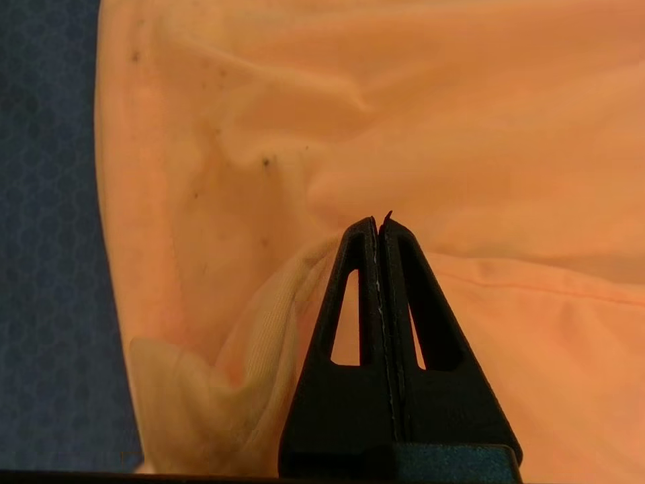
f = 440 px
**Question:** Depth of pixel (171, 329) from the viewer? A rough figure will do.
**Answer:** around 14 cm

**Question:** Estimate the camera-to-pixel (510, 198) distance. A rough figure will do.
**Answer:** around 16 cm

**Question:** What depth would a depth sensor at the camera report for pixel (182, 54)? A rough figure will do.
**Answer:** around 15 cm

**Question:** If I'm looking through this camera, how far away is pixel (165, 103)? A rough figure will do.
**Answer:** around 15 cm

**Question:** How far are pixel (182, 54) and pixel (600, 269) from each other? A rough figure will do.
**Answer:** around 17 cm

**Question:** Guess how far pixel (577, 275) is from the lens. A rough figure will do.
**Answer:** around 16 cm

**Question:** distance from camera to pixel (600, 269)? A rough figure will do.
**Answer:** around 16 cm

